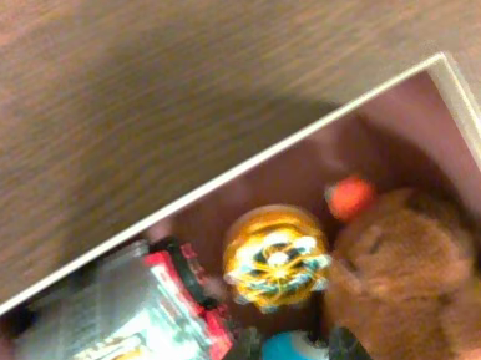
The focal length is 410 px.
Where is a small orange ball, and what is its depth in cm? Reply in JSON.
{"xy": [350, 196], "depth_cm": 19.5}
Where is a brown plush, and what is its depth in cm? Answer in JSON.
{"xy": [428, 314], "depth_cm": 16.1}
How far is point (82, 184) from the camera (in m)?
0.209
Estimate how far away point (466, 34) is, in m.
0.253
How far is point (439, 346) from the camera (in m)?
0.159
